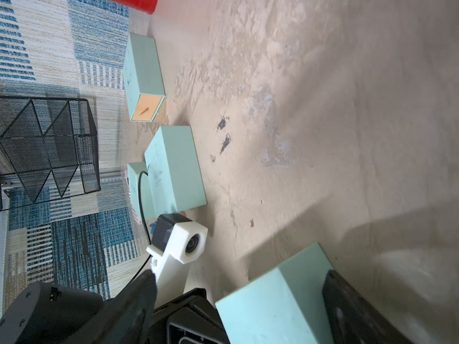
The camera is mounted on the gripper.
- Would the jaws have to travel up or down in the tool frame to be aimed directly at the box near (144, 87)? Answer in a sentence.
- Go up.
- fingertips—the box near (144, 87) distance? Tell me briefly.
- roughly 28.0 centimetres
